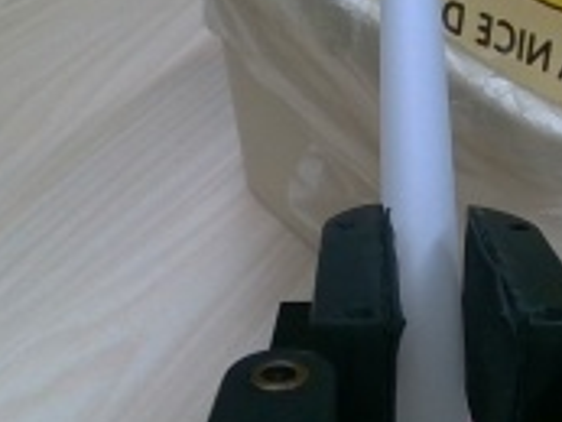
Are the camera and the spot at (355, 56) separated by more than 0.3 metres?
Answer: No
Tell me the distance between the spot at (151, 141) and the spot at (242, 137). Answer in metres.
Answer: Around 0.064 metres
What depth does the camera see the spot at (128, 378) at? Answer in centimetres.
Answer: Around 27.3 centimetres
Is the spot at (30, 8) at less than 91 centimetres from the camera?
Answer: Yes
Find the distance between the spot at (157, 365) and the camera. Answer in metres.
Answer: Around 0.275 metres
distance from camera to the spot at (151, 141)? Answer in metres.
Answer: Around 0.335 metres
